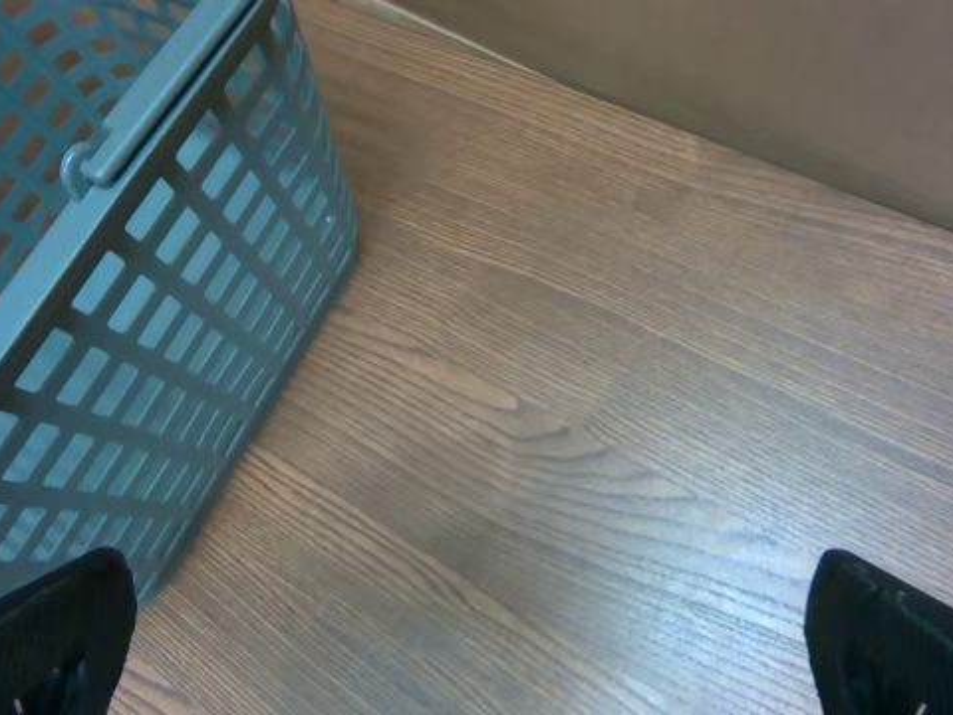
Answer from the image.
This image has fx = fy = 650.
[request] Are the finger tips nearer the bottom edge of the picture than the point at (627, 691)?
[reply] No.
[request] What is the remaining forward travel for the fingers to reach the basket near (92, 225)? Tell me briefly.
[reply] 0.148 m in the pointing direction.
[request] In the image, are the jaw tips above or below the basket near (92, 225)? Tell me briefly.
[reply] The jaw tips appear below the basket near (92, 225) in the image.
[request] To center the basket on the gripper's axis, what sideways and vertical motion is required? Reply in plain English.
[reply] Needs 0.126 m left and 0.017 m up to point at the basket.
